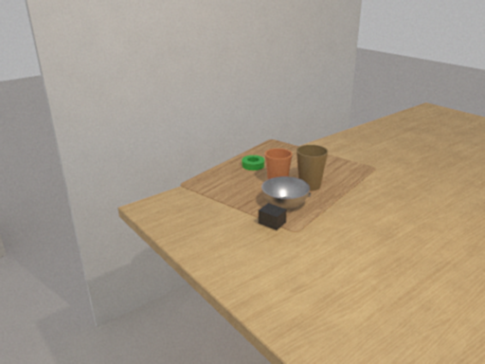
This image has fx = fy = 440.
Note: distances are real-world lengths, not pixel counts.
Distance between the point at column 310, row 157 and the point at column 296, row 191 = 0.082 m
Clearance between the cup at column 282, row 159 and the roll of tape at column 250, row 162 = 0.067 m
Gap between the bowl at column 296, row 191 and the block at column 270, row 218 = 0.013 m
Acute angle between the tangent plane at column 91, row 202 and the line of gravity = 0 degrees
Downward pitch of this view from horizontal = 27 degrees
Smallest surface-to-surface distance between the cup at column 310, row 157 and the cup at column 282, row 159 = 0.010 m
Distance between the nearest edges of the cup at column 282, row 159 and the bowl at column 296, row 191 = 0.017 m
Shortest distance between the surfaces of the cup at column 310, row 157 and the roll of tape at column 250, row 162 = 0.121 m
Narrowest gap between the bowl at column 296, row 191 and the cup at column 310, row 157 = 0.027 m
